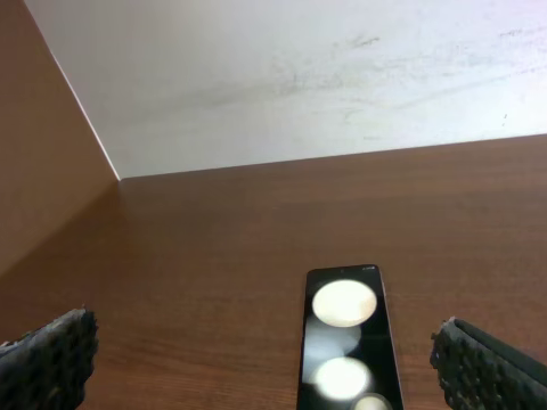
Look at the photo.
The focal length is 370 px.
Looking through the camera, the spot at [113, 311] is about 396 mm away.
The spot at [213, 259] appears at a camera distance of 439 mm.
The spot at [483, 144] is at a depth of 538 mm.
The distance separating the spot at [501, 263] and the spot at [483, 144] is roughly 271 mm.
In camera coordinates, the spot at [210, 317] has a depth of 356 mm.
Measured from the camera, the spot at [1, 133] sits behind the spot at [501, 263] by 230 mm.
